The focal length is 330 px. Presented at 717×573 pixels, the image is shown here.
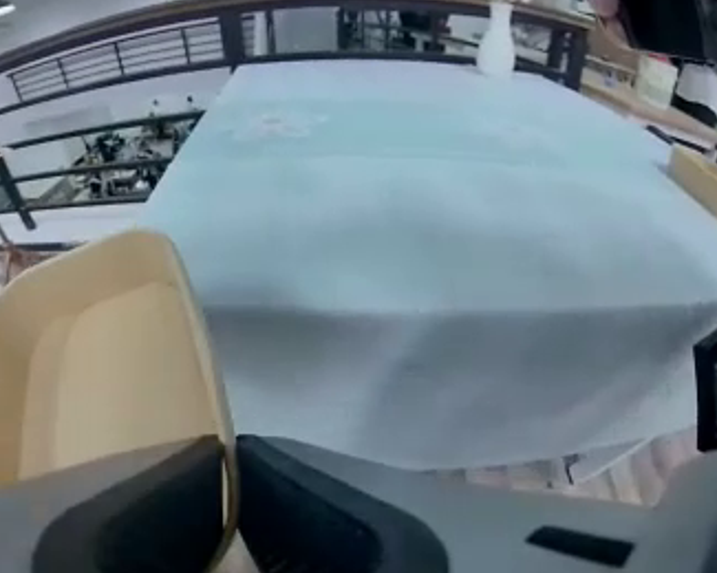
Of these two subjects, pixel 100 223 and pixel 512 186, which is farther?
pixel 100 223

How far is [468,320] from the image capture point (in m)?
0.217

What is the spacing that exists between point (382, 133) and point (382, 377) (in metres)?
0.318

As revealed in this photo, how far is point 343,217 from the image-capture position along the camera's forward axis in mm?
270

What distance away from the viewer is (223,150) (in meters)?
0.353

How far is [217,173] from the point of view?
31.0cm

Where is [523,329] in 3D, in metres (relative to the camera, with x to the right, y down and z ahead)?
(0.110, 0.028, 0.229)

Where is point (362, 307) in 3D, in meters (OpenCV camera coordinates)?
(0.003, 0.012, 0.203)

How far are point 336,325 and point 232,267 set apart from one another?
79 millimetres

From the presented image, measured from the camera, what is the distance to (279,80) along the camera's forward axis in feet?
2.207

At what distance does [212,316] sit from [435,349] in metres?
0.144

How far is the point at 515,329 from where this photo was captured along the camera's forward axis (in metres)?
0.228

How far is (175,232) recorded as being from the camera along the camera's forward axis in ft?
0.761

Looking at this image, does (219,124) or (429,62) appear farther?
(429,62)

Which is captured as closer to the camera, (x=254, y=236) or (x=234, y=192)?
(x=254, y=236)

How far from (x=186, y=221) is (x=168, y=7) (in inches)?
42.80

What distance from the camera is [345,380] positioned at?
0.235 metres

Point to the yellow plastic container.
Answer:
(80, 364)
